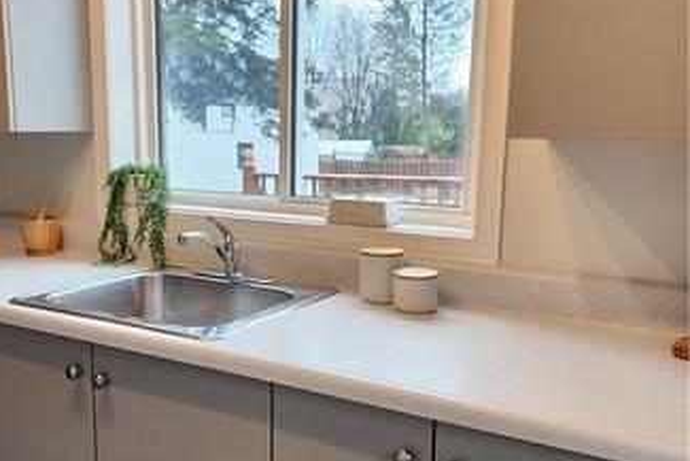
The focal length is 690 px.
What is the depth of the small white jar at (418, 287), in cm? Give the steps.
Edge pixels: (415, 266), (415, 314)
Physical span ~ 10.9 cm
Span in pixels = 314 - 266 = 48 px
Depth = focal length * physical span / span in pixels = 690 * 10.9 / 48 = 156.7 cm
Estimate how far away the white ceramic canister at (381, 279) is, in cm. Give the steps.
Edge pixels: (381, 247), (381, 305)
Physical span ~ 13.8 cm
Span in pixels = 305 - 247 = 58 px
Depth = focal length * physical span / span in pixels = 690 * 13.8 / 58 = 164.2 cm
